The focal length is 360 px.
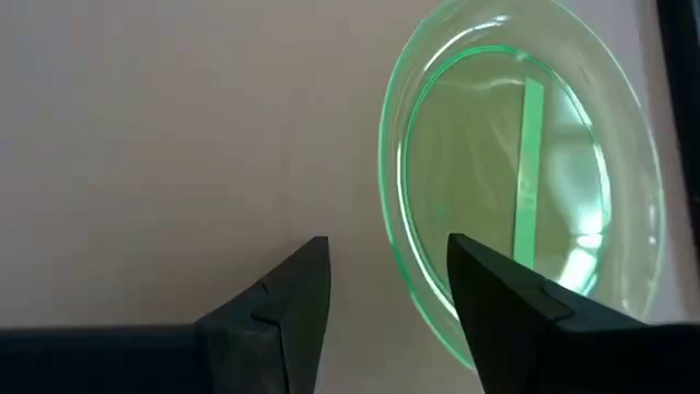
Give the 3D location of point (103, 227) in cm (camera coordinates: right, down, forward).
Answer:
(-6.0, 0.7, 8.6)

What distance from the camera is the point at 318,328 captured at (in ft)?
0.323

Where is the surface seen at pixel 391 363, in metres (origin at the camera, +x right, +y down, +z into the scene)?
(0.013, 0.055, 0.117)

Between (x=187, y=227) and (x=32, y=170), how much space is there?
0.116 feet

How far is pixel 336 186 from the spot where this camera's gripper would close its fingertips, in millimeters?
27

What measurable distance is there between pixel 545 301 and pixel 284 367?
0.051 m

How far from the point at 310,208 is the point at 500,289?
5.8 cm

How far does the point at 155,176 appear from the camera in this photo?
0.300ft

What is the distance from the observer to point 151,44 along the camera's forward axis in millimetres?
94

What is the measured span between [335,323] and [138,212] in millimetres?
64

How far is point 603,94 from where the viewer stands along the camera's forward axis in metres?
0.186

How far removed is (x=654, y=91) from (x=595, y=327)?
23.3 cm

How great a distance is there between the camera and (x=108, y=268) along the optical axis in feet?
0.280

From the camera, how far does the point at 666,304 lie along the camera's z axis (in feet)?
0.659

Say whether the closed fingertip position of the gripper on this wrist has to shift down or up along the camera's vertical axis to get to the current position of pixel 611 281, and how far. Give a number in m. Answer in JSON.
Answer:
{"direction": "down", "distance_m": 0.024}

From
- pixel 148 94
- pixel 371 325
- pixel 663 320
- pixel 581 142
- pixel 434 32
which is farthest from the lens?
pixel 663 320

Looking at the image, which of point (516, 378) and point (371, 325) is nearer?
point (516, 378)

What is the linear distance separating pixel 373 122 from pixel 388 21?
0.039 m

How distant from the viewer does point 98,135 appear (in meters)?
0.087

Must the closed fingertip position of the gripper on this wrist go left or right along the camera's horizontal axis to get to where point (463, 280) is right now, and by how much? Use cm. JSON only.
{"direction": "right", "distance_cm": 1.9}

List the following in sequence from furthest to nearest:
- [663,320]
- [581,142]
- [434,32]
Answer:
[663,320]
[581,142]
[434,32]

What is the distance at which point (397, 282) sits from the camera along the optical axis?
0.122 meters

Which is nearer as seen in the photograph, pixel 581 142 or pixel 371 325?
pixel 371 325

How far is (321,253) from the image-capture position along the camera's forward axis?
0.313ft

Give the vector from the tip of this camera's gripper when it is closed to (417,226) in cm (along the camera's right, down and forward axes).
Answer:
(1.4, -0.9, 1.9)

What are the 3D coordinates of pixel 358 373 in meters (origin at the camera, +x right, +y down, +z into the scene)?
(0.002, 0.055, 0.112)

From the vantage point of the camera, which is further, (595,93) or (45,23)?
(595,93)
